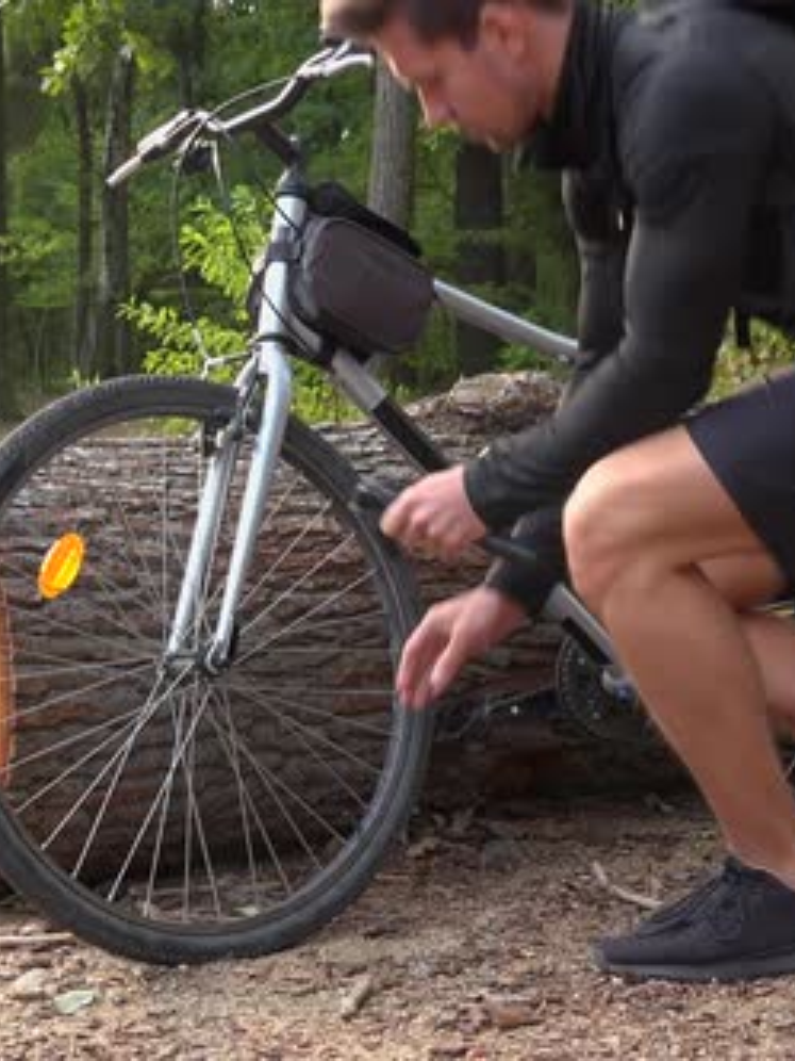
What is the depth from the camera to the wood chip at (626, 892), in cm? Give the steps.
Edge pixels: (589, 865), (660, 906)
Real size across the line of sight ≈ 15.1 cm
Size in pixels = sqrt((660 - 589)^2 + (906 - 865)^2) = 82 px
Focal length ≈ 2280 px
Distance from the camera = focal length * real size / size in pixels = 2280 * 15.1 / 82 = 419.9 cm
